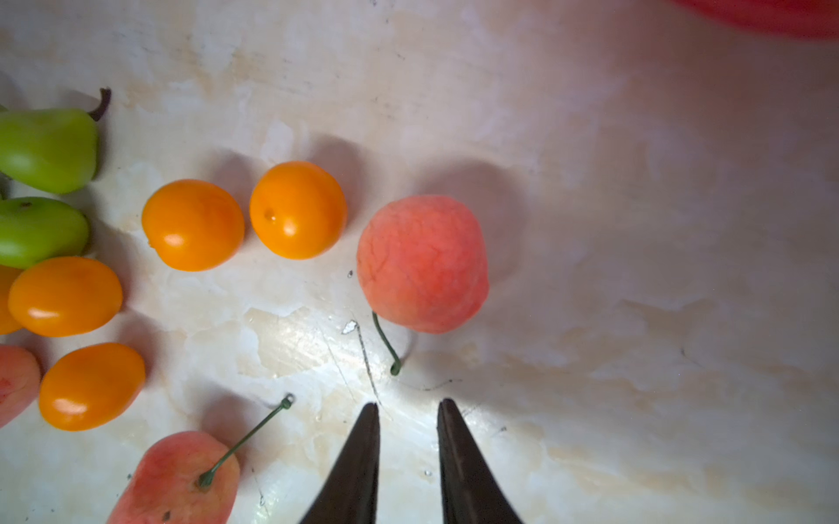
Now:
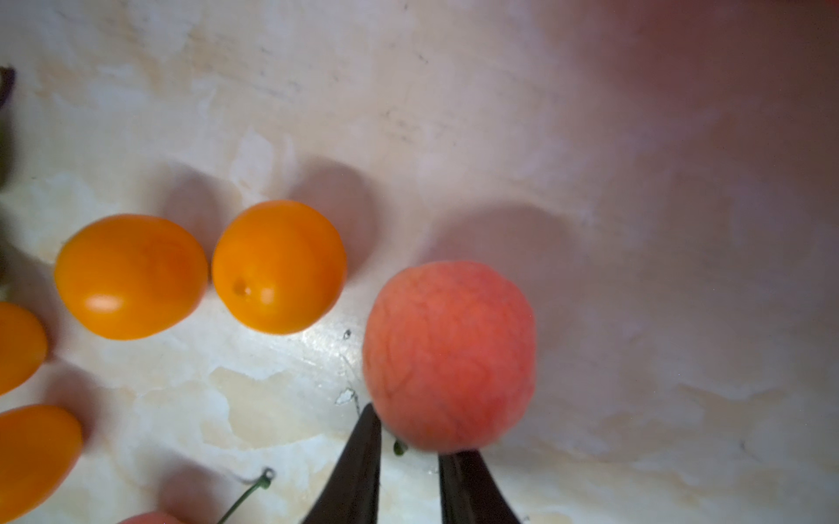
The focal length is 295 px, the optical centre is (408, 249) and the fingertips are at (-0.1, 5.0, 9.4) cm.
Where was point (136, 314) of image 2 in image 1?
[196, 248]
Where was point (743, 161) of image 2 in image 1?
[652, 113]
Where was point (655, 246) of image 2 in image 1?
[589, 185]
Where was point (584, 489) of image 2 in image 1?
[551, 399]
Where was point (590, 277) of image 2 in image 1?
[539, 215]
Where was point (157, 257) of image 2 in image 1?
[211, 205]
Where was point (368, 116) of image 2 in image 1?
[362, 102]
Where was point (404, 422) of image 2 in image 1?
[384, 294]
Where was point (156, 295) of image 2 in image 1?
[210, 234]
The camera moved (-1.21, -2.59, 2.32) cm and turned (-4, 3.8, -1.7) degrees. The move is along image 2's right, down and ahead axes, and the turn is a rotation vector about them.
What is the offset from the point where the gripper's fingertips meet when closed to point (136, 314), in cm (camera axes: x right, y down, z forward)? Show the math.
Match in image 1: (196, 248)
Lens distortion: small
Without the rotation = (196, 248) rotated by (4, -3.8, 1.7) degrees = (164, 220)
Shift in y = 220 - 314 = -94 px
Pixels from centre = 220 - 249 = -29 px
Depth = (focal length * move down - pixels from centre * move ahead) / shift = (295 * (-2.59) - (-29) * 2.32) / (-94) = (-764.05 - (-67.28)) / (-94) = -696.77 / (-94) = 7.4 cm
Right of the camera = (x - centre x) * depth / focal length = (136 - 408) * 7.4 / 295 = -6.8 cm
Down from the camera = (y - centre y) * depth / focal length = (314 - 249) * 7.4 / 295 = 1.6 cm
From the fingertips = (right, down, depth) - fingertips = (-6.8, 1.6, 7.4) - (-0.1, 5.0, 9.4) = (-6.7, -3.4, -2.0) cm
Between the fingers? no
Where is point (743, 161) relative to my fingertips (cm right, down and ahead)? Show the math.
Match in image 1: (652, 113)
Lens distortion: small
Without the rotation = (652, 113) rotated by (4, -3.8, 1.7) degrees = (632, 102)
Shift in x = 632 - 743 = -111 px
Pixels from centre = 632 - 408 = 224 px
Depth = (focal length * move right - pixels from centre * move ahead) / shift = (295 * (-1.21) - 224 * 2.32) / (-111) = (-356.95 - 519.68) / (-111) = -876.63 / (-111) = 7.9 cm
Right of the camera ~ 9.0 cm
Down from the camera ~ -2.2 cm
From the fingertips = (right, down, depth) - fingertips = (9.0, -2.2, 7.9) - (-0.1, 5.0, 9.4) = (9.1, -7.2, -1.5) cm
Between the fingers? no
